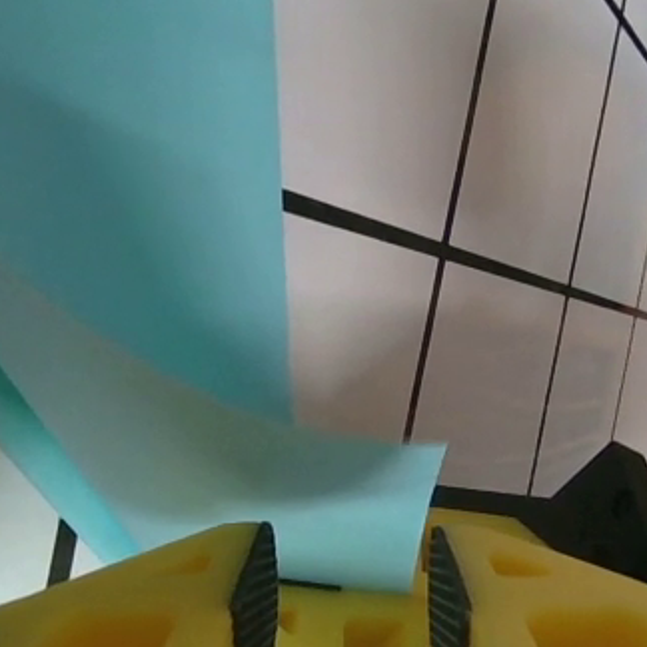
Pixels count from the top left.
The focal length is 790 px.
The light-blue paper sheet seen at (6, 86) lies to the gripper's left.
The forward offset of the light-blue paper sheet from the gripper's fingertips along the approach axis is 0.029 m.
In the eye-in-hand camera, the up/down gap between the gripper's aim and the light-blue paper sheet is 0.050 m up.
